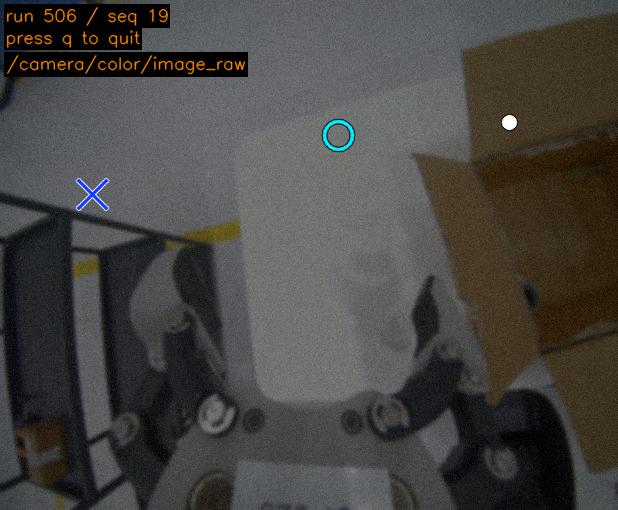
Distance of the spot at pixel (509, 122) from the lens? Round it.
24 centimeters
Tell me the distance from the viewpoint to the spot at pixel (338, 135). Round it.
48 centimeters
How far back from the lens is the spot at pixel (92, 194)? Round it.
155 centimeters
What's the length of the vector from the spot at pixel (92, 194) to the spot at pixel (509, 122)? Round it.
216 centimeters
